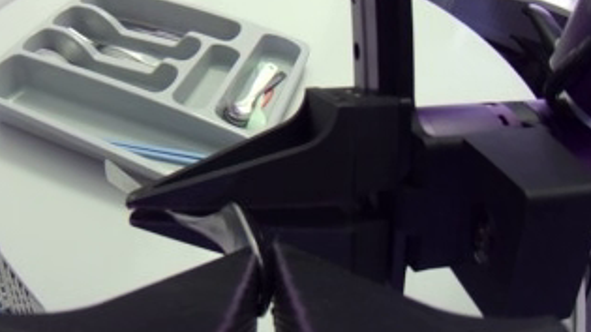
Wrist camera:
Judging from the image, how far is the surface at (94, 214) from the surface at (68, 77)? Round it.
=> As the crow flies, the surface at (94, 214) to the surface at (68, 77) is 18 cm.
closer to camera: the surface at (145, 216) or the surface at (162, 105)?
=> Of the surface at (145, 216) and the surface at (162, 105), the camera is closer to the surface at (145, 216).
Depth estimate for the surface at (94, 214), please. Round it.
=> The photo places the surface at (94, 214) at a depth of 39 cm.
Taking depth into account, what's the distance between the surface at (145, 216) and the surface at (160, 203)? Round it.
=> Measured point to point, the surface at (145, 216) and the surface at (160, 203) are 1 cm apart.
